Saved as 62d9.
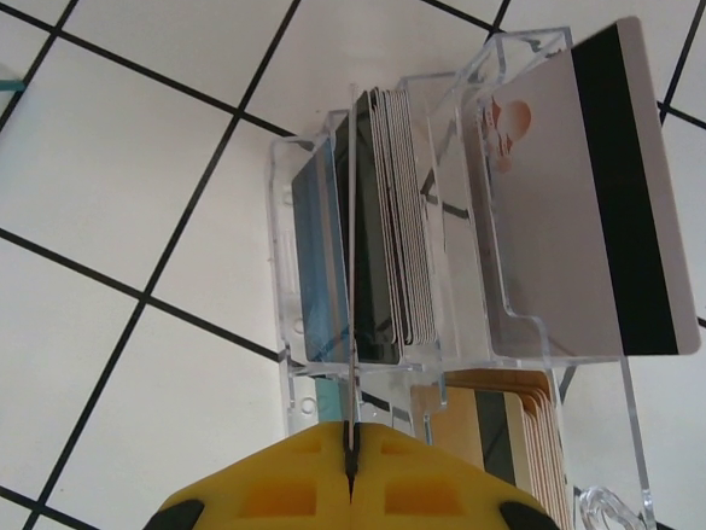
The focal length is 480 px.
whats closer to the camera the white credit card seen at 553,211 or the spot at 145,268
The white credit card seen at 553,211
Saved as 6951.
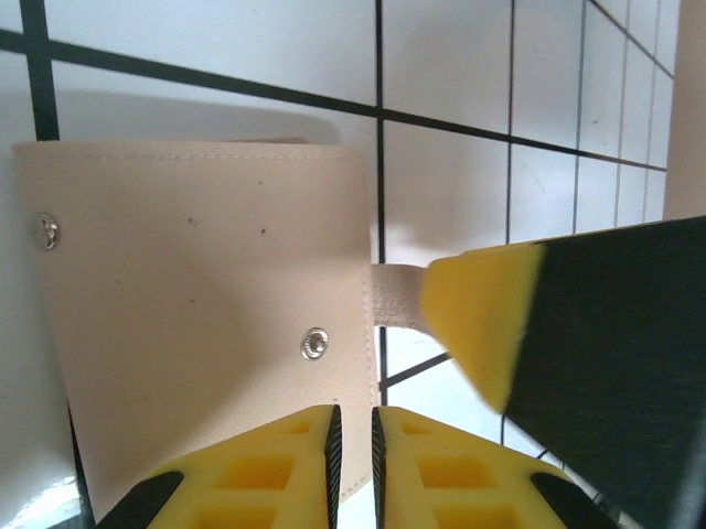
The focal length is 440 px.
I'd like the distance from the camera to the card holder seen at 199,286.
~0.101 m
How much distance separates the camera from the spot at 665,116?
~0.468 m
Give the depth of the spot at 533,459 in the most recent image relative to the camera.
~0.067 m
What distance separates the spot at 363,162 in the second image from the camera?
~0.147 m
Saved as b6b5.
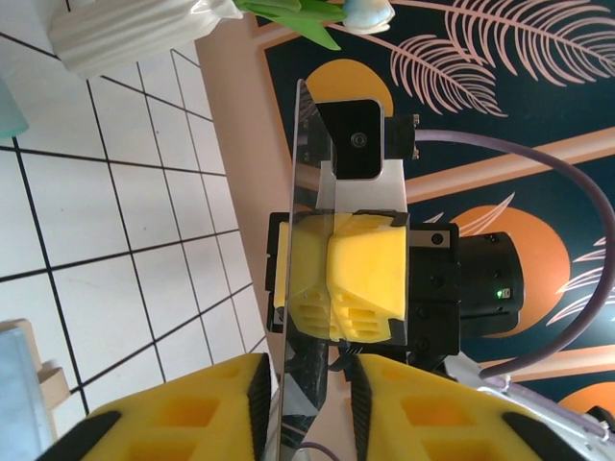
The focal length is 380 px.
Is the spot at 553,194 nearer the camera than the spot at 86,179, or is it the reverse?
The spot at 86,179
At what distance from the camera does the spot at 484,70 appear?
~0.638 m
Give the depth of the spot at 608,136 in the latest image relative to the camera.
~0.605 m
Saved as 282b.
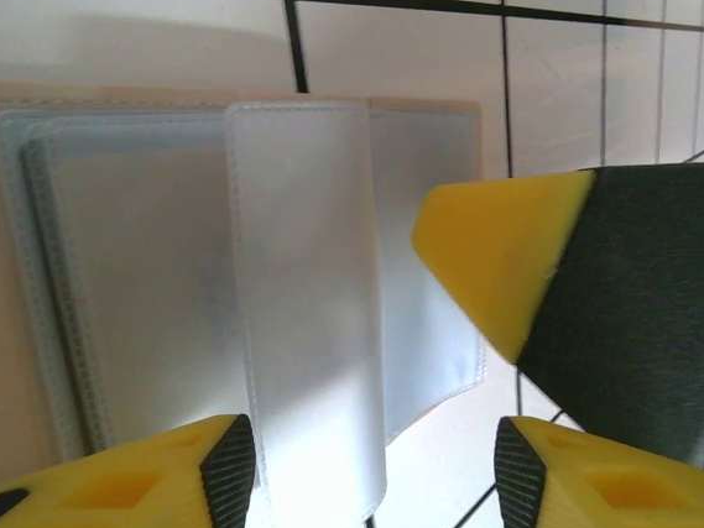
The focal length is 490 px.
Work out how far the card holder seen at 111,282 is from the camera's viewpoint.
~0.092 m
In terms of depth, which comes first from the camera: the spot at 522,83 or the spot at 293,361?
The spot at 293,361
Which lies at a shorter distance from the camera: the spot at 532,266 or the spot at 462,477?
The spot at 532,266
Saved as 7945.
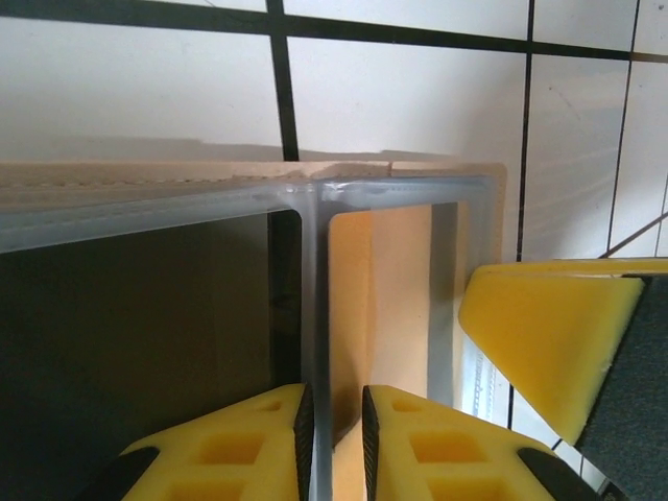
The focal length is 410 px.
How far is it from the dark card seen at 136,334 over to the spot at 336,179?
~0.050 m
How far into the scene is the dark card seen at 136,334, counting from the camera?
~0.067 m
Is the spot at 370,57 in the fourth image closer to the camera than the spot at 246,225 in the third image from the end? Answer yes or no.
Yes
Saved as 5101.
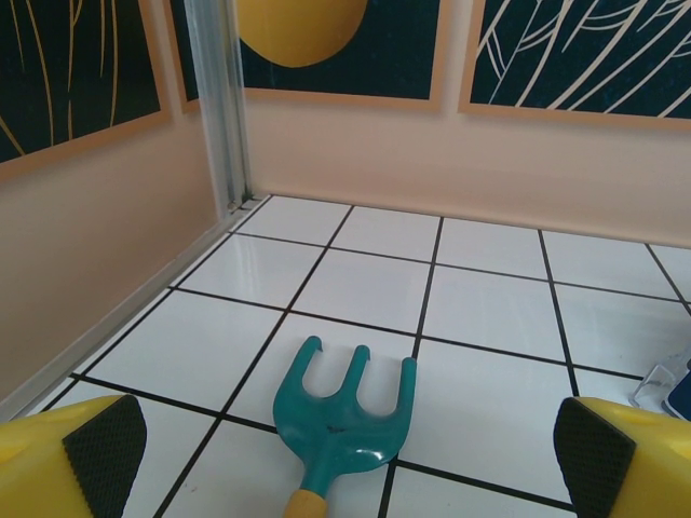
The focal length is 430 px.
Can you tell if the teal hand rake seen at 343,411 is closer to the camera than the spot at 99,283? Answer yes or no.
Yes
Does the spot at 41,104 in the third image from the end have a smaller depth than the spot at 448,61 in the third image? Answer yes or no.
Yes
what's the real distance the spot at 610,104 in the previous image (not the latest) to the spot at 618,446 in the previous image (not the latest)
~0.172 m
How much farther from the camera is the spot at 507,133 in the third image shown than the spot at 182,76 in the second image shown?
0.535 m
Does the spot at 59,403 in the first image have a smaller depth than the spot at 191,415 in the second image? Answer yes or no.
No
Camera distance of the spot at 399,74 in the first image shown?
~0.246 m
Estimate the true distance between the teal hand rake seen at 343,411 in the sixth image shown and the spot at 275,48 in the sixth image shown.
~0.404 m
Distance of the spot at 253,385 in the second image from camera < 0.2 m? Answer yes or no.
Yes
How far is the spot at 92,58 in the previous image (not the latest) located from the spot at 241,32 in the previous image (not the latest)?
~0.026 m
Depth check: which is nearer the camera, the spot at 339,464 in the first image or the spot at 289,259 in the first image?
The spot at 339,464 in the first image
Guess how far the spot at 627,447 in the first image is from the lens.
~0.226 m
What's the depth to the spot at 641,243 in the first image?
~0.119 m
